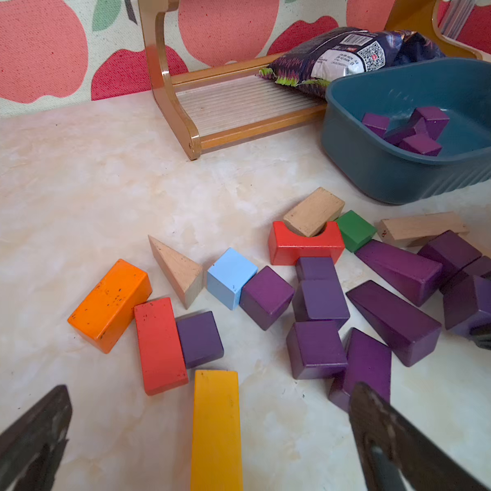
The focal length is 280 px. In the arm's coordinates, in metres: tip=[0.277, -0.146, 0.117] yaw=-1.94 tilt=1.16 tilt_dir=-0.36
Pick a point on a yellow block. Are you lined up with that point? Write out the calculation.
Yellow block: pixel (217, 474)
Going straight down, the gripper lands at: (208, 432)
Error right in the picture ≈ 0.005 m
Error up in the picture ≈ -0.018 m
Picture right, in the arm's axes = (cos(yaw), sin(yaw)) = (cos(-1.94), sin(-1.94)) = (-0.361, -0.933)
Picture up, in the arm's axes = (-sin(yaw), cos(yaw)) = (0.933, -0.361)
Move = error right · picture right + error up · picture up = 0.005 · (-0.361, -0.933) + (-0.018) · (0.933, -0.361) = (-0.019, 0.002) m
New position = tip + move = (0.277, -0.146) + (-0.019, 0.002) = (0.258, -0.144) m
Length of the move = √((-0.019)² + 0.002²) = 0.019 m
Lined up (within 0.02 m)? 0.019 < 0.02, so yes
